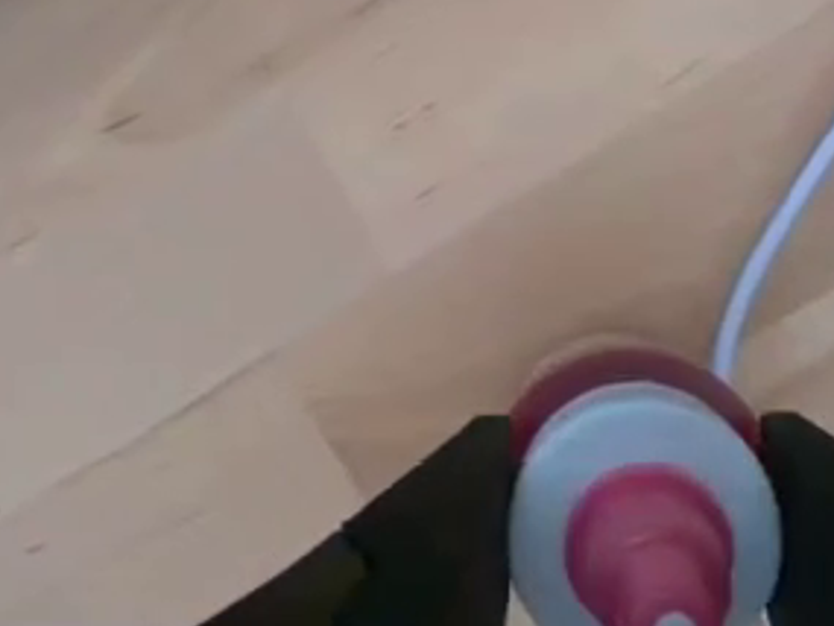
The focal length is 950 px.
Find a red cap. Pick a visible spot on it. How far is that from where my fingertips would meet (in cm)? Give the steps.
Where the fingertips would meet: pixel (605, 464), depth ≈ 11.0 cm
Red cap: pixel (648, 530), depth ≈ 7.9 cm
Forward = object depth − fingertip depth = 7.9 − 11.0 = -3.1 cm
Right of the fingertips ≈ 0.1 cm
Down from the fingertips ≈ 0.0 cm
Straight-line distance = √(forward² + right² + down²) = √((-3.1)² + 0.1² + 0.0²) = 3.1 cm
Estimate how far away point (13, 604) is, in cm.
18.9
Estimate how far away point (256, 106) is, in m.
0.185
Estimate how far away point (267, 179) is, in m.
0.186
